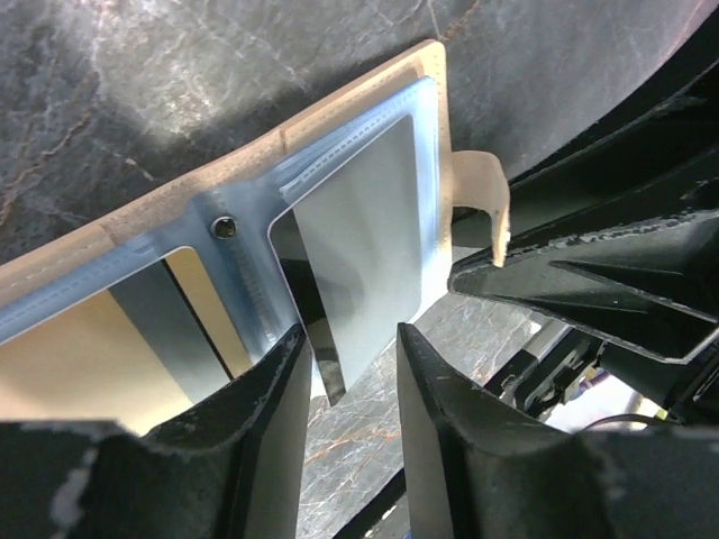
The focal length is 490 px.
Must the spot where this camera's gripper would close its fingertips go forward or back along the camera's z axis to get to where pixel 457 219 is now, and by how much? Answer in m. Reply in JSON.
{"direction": "forward", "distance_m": 0.030}

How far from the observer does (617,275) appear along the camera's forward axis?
0.488 feet

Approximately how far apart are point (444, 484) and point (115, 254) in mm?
81

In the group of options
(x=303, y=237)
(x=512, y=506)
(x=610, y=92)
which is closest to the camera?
(x=512, y=506)

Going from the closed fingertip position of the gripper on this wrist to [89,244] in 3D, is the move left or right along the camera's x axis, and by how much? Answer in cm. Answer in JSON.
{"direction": "left", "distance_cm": 5.5}

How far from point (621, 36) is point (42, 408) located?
0.773 feet

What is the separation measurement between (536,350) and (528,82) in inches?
7.83

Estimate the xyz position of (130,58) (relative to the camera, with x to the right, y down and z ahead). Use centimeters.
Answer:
(-4.5, -4.1, 9.4)

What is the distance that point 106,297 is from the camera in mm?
105

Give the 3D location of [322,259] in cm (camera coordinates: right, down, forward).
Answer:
(-1.1, -0.3, 14.1)

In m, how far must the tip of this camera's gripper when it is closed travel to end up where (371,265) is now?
0.02

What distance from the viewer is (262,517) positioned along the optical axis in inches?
2.87

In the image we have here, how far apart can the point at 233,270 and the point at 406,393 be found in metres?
0.05

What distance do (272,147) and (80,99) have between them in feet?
0.14

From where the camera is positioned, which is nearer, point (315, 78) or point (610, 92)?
point (315, 78)

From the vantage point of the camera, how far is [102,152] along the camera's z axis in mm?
100

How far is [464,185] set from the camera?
165 mm

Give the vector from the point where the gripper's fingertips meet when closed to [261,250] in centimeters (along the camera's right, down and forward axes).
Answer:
(-2.4, -2.4, -2.3)

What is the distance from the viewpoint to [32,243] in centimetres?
10.0

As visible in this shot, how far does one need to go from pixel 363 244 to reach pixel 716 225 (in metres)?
0.10

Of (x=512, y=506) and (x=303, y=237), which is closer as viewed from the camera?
(x=512, y=506)

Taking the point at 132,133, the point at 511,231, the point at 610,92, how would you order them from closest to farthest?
the point at 132,133 → the point at 511,231 → the point at 610,92

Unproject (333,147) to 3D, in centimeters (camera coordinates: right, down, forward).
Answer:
(-0.7, -3.2, 12.7)

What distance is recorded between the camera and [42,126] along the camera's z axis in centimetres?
9.1

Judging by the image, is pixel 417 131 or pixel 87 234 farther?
pixel 417 131

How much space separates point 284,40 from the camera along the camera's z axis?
0.11 meters

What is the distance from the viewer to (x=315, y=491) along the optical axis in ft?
0.75
